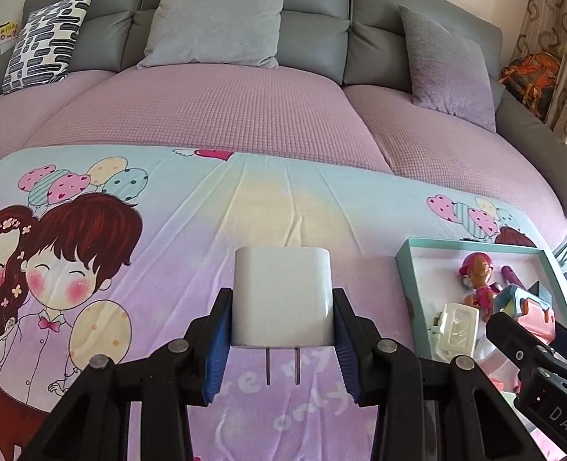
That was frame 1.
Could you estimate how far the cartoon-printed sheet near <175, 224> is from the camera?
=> approximately 251 millimeters
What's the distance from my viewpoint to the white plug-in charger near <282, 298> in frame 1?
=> approximately 101 millimeters
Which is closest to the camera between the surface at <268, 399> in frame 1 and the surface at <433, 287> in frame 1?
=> the surface at <268, 399> in frame 1
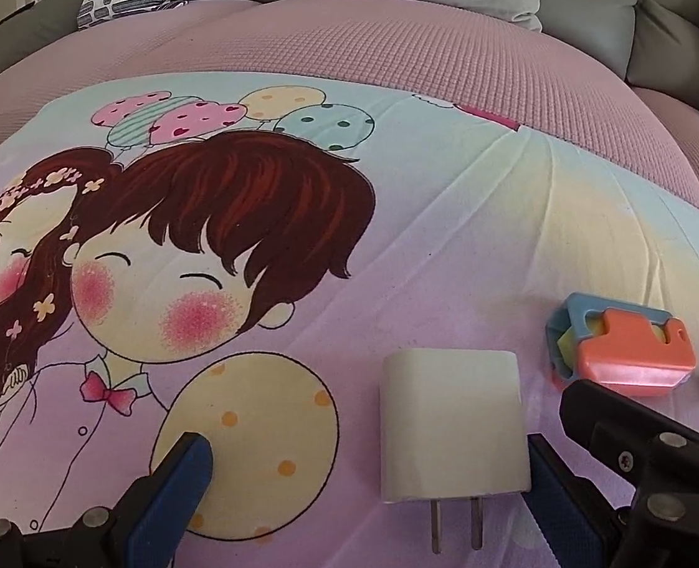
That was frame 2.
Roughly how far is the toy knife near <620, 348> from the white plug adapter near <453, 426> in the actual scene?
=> approximately 74 millimeters
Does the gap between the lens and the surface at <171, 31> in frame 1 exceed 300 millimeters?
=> yes
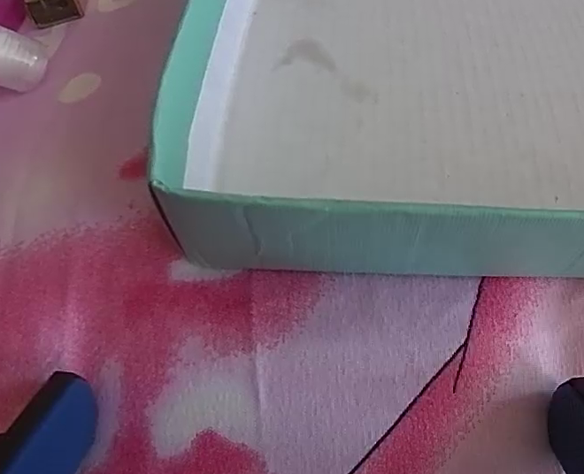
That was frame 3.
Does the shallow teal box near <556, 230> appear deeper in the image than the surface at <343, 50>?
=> no
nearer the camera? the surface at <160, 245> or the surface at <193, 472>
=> the surface at <193, 472>
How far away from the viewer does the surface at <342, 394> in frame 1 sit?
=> approximately 175 millimeters
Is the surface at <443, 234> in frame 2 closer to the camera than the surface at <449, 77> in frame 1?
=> yes
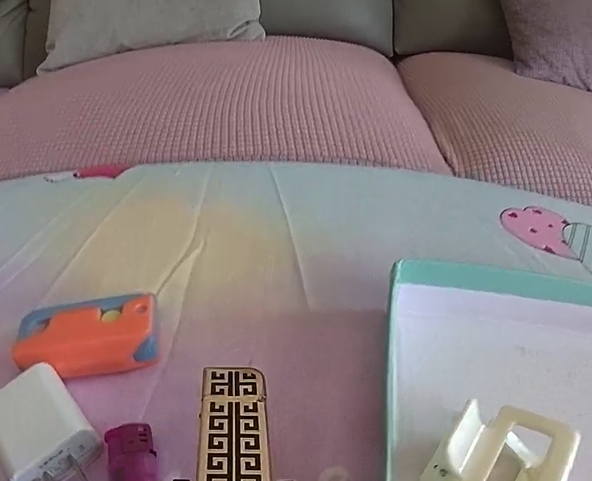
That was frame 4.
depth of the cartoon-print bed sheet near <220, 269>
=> approximately 239 millimeters
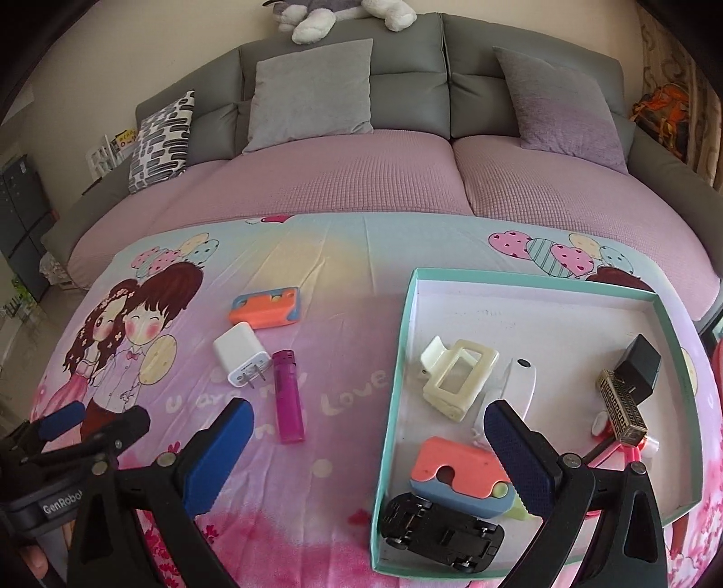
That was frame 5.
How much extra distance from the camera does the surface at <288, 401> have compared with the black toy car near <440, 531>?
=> approximately 84 millimeters
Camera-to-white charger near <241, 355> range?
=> approximately 216 millimeters
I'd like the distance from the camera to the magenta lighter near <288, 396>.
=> approximately 205 millimeters
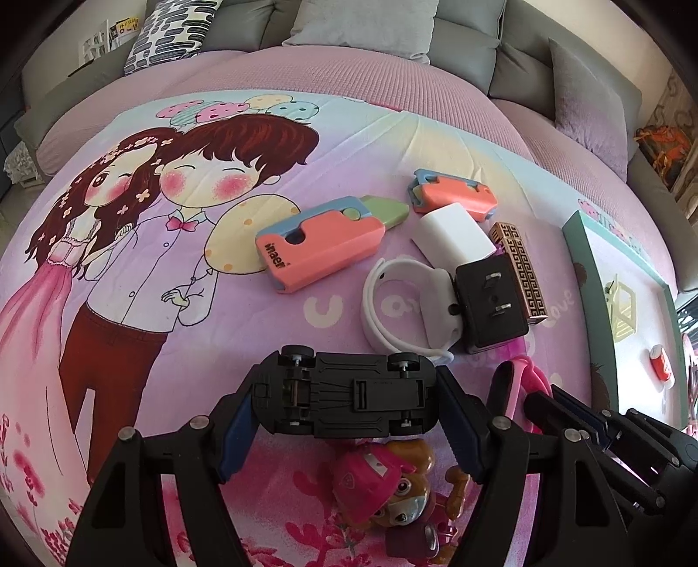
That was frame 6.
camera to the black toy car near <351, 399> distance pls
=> approximately 96 millimeters
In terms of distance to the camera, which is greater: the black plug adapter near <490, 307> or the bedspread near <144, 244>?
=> the bedspread
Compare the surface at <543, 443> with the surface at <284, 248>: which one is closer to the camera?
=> the surface at <543, 443>
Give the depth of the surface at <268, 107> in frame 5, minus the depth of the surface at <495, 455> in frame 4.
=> 487 millimeters
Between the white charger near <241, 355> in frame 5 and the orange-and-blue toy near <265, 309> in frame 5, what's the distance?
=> approximately 52 millimeters
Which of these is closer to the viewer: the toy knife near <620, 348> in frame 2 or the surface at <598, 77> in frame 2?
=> the toy knife near <620, 348> in frame 2
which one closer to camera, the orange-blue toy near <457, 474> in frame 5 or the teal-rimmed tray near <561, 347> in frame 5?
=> the orange-blue toy
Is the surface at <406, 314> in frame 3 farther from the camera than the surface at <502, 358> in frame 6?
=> no
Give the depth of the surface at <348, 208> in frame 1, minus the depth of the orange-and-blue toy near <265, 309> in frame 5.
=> 58 millimeters
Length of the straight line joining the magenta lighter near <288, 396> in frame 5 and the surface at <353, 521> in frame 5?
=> approximately 106 millimeters
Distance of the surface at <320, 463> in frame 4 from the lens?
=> approximately 153 millimeters
